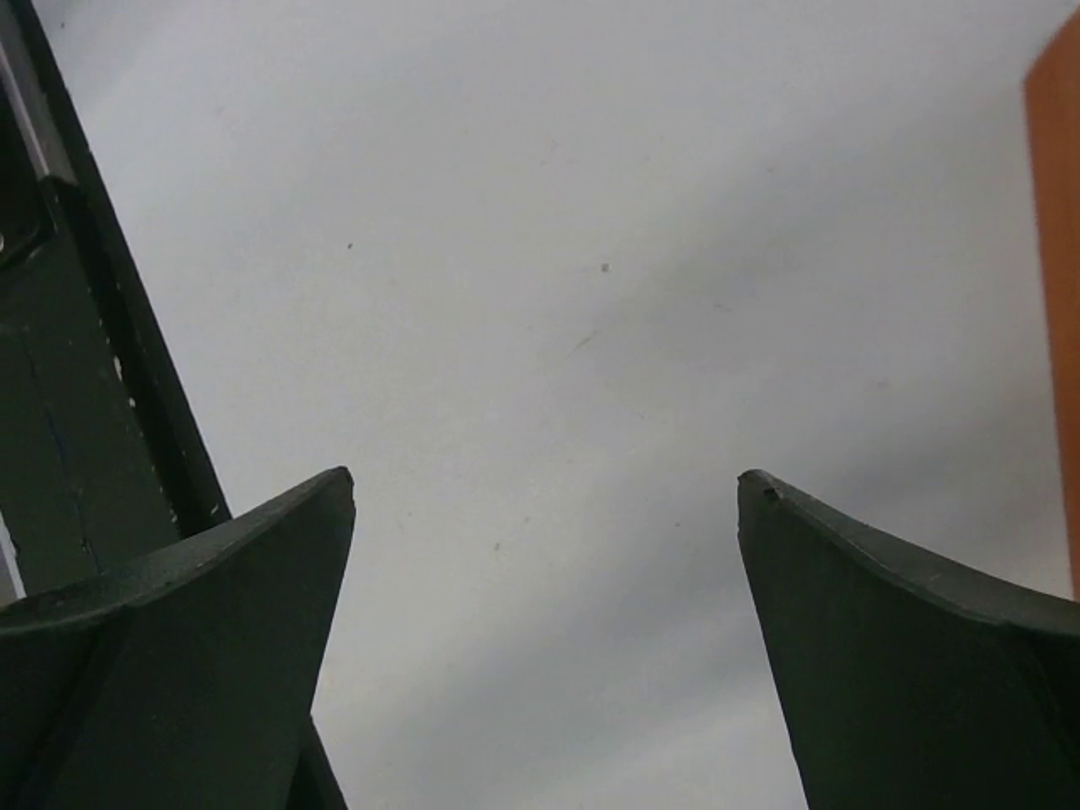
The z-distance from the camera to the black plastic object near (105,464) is 39.5cm.
